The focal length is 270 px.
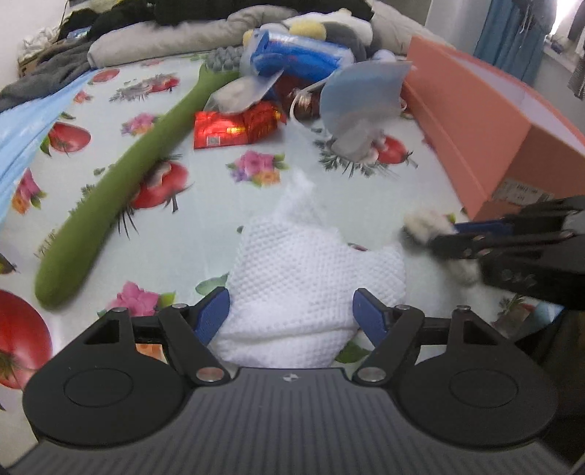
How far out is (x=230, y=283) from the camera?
15.7 cm

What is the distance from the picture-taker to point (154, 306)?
0.16 meters

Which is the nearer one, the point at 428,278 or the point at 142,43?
the point at 428,278

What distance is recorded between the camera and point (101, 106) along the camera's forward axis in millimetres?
313

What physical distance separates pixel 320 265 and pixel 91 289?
163mm

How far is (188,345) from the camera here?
2.81 inches

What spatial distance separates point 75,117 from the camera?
271mm

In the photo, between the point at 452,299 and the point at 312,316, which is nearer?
the point at 312,316

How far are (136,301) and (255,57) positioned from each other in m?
0.29

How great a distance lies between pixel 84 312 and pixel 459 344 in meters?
0.21

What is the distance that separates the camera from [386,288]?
0.521 ft

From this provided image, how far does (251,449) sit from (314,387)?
0.074 feet

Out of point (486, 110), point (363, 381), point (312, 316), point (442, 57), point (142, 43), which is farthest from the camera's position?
point (142, 43)

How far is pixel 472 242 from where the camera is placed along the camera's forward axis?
0.15 metres

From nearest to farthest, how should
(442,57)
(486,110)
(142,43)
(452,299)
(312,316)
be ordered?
(312,316) → (452,299) → (486,110) → (442,57) → (142,43)

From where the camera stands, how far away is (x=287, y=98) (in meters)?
0.31

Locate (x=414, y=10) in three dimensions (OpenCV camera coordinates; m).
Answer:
(0.925, -1.665, 1.411)

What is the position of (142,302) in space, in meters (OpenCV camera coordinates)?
(-0.098, 0.048, 0.157)

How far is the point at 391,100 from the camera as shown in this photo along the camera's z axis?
34.1cm

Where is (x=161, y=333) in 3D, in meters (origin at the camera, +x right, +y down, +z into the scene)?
(-0.046, 0.037, 0.083)

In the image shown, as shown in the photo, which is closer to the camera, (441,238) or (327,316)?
(327,316)

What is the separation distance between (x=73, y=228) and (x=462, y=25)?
2.60 metres

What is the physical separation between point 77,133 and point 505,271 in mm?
440
